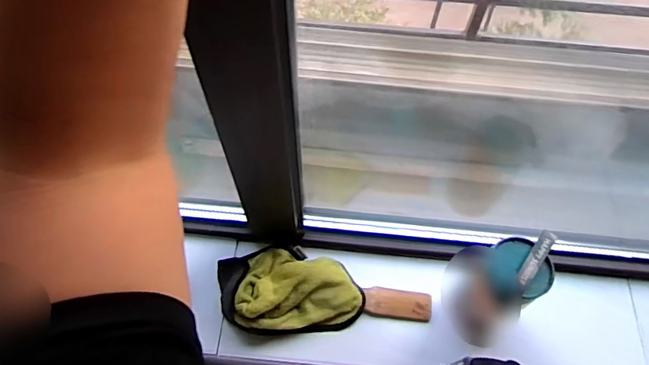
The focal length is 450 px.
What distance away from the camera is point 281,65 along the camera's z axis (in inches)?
14.40

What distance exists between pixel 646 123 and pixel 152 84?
3.480 ft

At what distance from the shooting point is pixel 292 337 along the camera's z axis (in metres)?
0.649

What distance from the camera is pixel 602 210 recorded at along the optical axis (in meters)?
0.759

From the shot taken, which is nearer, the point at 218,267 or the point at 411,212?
the point at 218,267

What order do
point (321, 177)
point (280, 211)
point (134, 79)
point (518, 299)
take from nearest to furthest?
point (134, 79) < point (518, 299) < point (280, 211) < point (321, 177)

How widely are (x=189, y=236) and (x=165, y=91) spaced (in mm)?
487

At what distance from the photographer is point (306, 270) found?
0.631 meters

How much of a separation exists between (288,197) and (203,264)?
195mm

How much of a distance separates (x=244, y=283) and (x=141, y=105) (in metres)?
0.460

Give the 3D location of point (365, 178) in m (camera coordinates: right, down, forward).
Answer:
(0.069, -0.006, 0.749)

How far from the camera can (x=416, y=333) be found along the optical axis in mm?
639

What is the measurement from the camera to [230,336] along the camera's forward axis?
2.065ft

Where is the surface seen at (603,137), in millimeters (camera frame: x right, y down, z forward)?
(473, -77, 763)

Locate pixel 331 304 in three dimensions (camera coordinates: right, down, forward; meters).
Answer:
(0.009, 0.170, 0.628)

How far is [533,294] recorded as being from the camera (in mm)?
502

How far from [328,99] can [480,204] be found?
13.33 inches

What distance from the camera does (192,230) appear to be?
668mm

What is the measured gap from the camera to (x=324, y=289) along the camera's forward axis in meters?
0.626

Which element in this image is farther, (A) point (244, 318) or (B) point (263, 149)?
(A) point (244, 318)

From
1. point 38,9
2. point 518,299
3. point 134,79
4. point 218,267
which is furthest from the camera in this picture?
point 218,267

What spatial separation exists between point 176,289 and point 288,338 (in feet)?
1.479

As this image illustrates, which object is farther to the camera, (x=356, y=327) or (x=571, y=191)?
(x=571, y=191)
